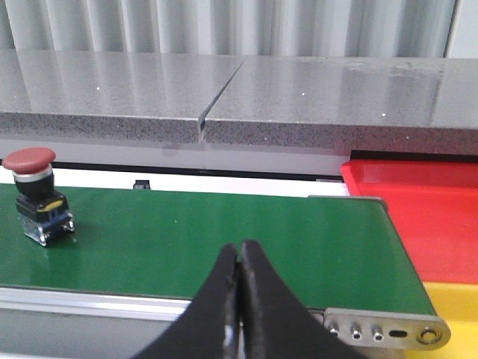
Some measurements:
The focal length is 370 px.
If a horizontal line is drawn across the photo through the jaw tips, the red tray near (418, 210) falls above it.
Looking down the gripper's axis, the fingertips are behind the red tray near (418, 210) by 342 mm.
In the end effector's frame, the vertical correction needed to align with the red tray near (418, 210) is 149 mm down.
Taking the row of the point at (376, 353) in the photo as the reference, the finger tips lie above it.
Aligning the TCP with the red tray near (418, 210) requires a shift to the right.
